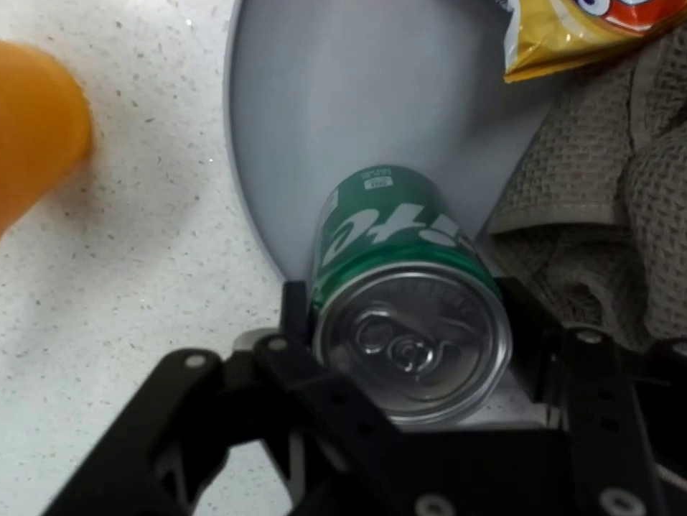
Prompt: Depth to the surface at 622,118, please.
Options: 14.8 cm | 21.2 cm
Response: 21.2 cm

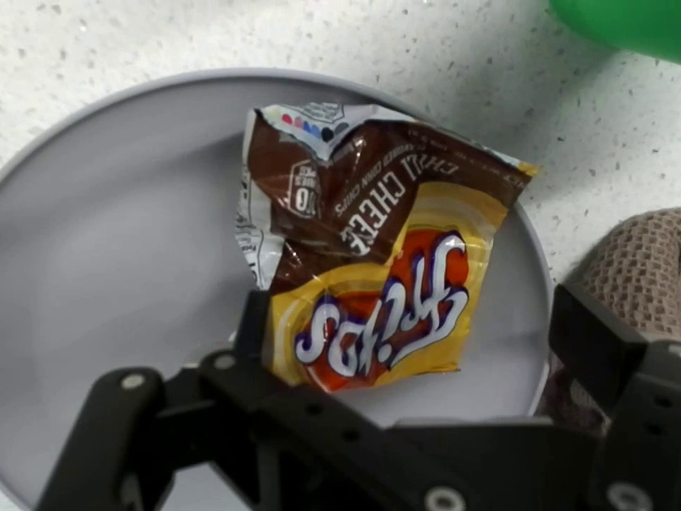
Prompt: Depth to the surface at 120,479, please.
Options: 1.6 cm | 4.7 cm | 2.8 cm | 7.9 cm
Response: 7.9 cm

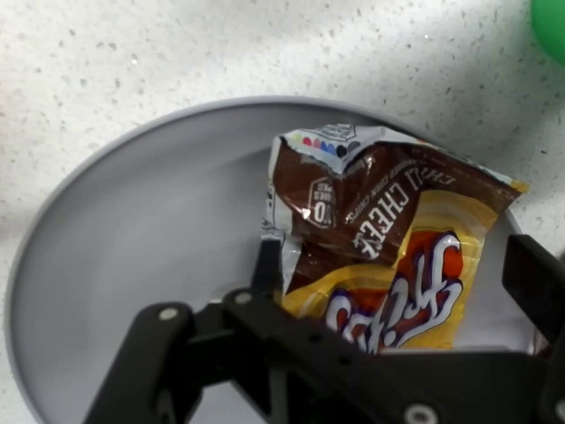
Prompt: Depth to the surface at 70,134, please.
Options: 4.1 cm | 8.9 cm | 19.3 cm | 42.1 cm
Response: 19.3 cm

